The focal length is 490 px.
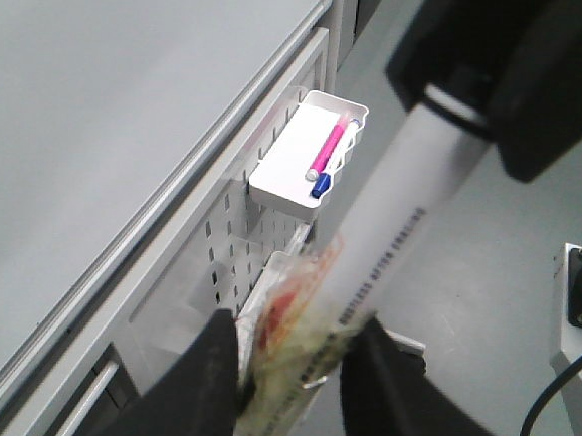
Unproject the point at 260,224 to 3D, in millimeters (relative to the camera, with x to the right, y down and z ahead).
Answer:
(-38, 8, 625)

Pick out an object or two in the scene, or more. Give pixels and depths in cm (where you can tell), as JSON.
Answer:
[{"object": "white perforated panel", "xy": [213, 266], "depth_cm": 51.6}, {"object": "black cable", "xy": [553, 389]}, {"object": "white tray", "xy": [283, 181], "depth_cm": 54.1}]

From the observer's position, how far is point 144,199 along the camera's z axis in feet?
1.090

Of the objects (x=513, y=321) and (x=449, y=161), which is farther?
(x=513, y=321)

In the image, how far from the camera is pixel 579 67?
0.239 ft

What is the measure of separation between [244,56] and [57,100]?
0.204 metres

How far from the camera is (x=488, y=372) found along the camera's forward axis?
1080mm

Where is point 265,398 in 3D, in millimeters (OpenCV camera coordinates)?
(-5, 38, 105)

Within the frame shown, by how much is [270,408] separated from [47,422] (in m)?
0.259

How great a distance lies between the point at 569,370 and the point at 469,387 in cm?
80.5

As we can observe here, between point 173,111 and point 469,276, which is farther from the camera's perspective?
point 469,276

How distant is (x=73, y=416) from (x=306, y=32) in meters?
0.413

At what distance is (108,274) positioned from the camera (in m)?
0.316

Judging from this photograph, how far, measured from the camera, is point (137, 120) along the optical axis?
0.297 metres

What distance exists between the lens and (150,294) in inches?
15.51

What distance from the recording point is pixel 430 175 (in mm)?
83

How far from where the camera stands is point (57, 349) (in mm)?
307

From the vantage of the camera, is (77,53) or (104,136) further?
(104,136)
